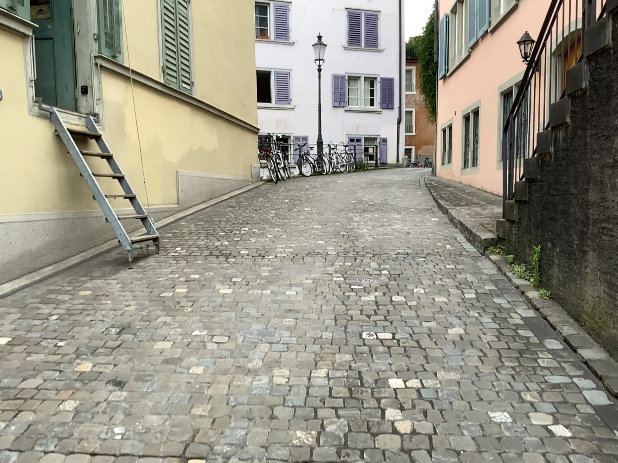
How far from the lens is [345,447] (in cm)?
222

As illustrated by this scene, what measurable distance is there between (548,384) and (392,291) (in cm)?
156

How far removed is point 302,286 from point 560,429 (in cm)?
230

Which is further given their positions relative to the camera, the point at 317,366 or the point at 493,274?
the point at 493,274

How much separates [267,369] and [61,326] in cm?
150

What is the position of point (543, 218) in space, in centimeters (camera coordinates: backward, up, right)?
(-399, 9, 175)

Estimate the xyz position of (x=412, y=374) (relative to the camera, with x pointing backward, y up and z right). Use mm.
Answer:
(-2844, -761, 552)

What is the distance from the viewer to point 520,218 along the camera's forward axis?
14.9ft

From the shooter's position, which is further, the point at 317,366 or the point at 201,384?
the point at 317,366

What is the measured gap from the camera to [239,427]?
2.36 meters

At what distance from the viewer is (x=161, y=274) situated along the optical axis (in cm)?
466

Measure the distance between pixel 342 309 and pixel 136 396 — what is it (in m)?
1.63

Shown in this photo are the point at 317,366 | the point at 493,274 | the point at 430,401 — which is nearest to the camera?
the point at 430,401

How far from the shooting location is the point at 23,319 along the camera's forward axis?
11.9 ft

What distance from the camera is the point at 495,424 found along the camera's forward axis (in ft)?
7.86

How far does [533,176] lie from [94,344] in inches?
134

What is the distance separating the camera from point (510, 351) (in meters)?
3.11

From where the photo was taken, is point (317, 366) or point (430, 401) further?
point (317, 366)

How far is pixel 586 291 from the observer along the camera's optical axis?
10.7 feet

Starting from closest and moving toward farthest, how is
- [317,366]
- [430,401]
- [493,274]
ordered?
1. [430,401]
2. [317,366]
3. [493,274]

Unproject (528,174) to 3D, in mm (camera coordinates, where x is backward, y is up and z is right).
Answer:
(-4300, 464, 1762)

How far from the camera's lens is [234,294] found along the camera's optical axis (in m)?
4.11

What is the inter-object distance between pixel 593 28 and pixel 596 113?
496 mm
